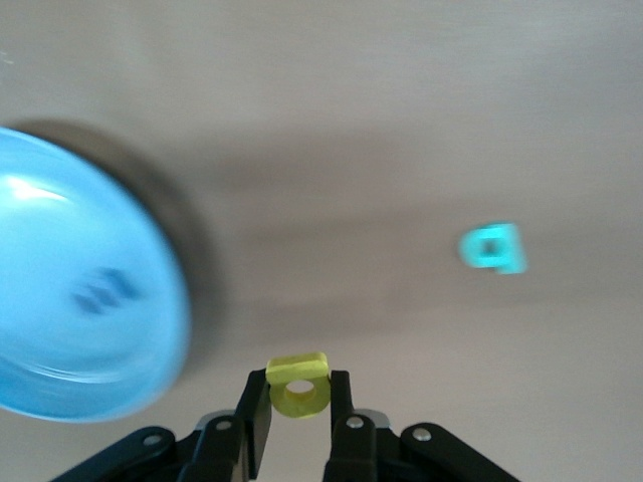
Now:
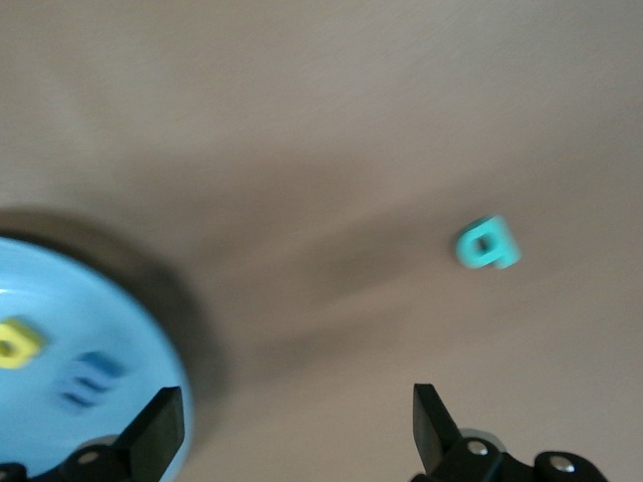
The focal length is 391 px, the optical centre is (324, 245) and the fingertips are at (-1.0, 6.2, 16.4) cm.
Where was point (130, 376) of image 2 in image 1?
[140, 301]
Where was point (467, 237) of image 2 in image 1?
[476, 236]
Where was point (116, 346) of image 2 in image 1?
[136, 272]
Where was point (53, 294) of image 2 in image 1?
[91, 209]
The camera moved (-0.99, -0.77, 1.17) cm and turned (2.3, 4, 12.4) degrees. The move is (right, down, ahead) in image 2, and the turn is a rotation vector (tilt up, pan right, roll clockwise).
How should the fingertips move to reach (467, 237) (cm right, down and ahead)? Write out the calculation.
Same point in image 1: (476, 236)
Lens distortion: small
Without the rotation = (476, 236) rotated by (-2.3, -4, -12.4) degrees = (442, 223)
Disparity in x = 442 - 467 = -25 px
Pixels from centre = 442 - 324 = 118 px
Depth = (focal length * move right - pixels from centre * move ahead) / disparity = (391 * (-0.99) - 118 * 1.17) / (-25) = (-387.09 - 138.06) / (-25) = -525.15 / (-25) = 21.0 cm
Right of the camera = (x - centre x) * depth / focal length = (467 - 324) * 21.0 / 391 = 7.7 cm
Down from the camera = (y - centre y) * depth / focal length = (237 - 245) * 21.0 / 391 = -0.4 cm
From the fingertips = (right, down, depth) - fingertips = (7.7, -0.4, 21.0) - (-1.0, 6.2, 16.4) = (8.7, -6.6, 4.6) cm
Between the fingers? no
